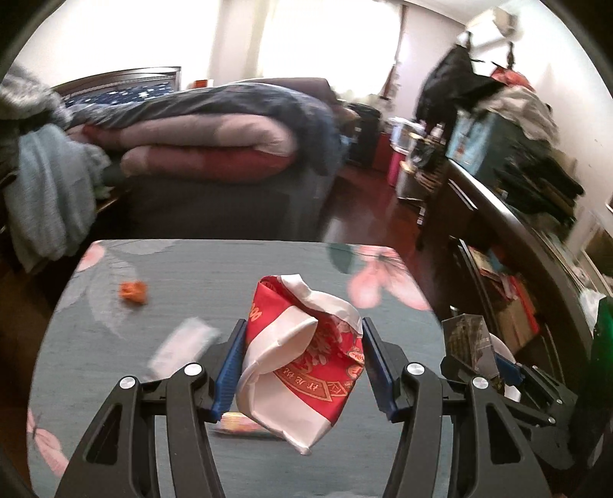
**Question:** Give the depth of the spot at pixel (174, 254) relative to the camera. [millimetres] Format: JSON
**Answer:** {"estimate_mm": 323}

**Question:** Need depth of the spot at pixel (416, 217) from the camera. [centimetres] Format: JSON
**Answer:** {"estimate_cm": 184.0}

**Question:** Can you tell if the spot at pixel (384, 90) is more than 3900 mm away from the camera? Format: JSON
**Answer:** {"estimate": false}

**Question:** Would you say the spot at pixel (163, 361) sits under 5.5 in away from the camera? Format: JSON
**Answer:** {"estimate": false}

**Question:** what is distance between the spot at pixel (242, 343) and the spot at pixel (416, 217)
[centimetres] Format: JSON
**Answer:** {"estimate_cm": 205.8}

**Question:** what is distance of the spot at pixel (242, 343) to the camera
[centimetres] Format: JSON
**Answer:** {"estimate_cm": 9.6}

